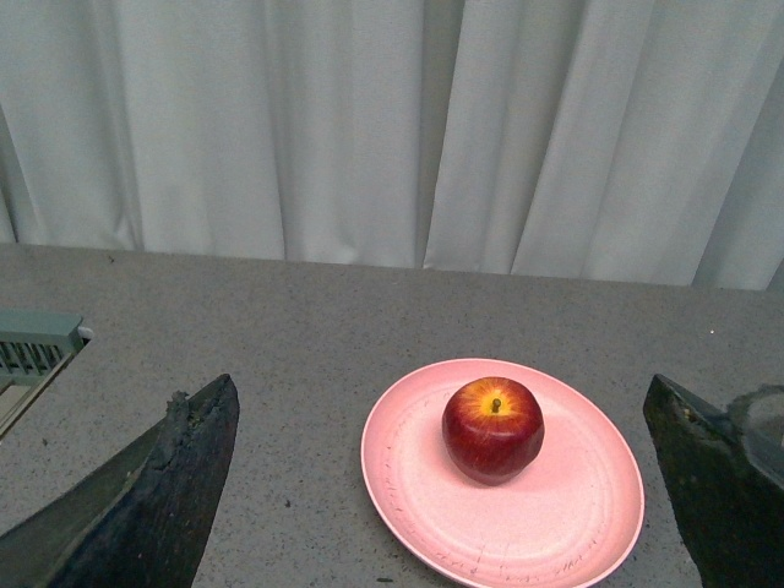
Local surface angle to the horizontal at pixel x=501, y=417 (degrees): 11°
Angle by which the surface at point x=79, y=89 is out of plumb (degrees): 1°
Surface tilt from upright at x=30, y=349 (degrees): 0°
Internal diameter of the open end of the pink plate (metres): 0.20 m
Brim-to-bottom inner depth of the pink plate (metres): 0.02 m
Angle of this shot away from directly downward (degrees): 58°
